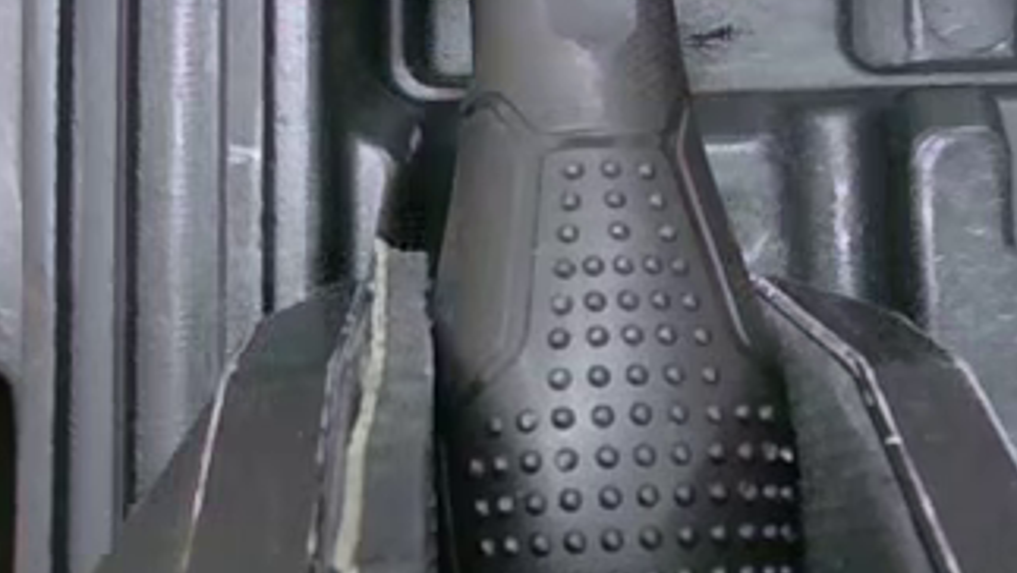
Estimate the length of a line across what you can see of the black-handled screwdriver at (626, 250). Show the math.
Real span ≈ 1.9 cm
Endpoints: (443, 255), (736, 248)
Apparent span = √((736 - 443)² + (255 - 248)²) = 293 px
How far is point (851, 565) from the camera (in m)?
0.068
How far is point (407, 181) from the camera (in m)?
0.113
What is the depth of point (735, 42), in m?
0.121
